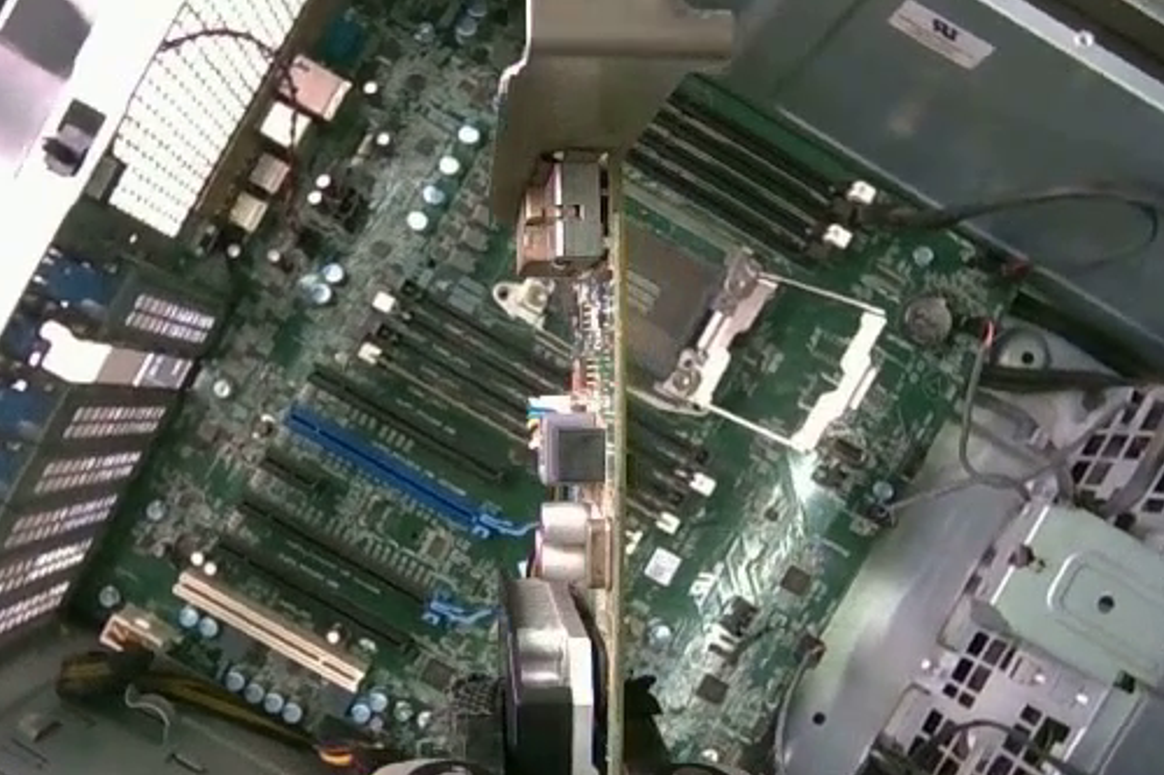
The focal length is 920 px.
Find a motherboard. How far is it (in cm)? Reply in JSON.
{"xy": [329, 522], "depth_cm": 38.3}
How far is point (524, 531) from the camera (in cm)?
38.2
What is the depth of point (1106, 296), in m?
0.37
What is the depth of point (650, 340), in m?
0.38
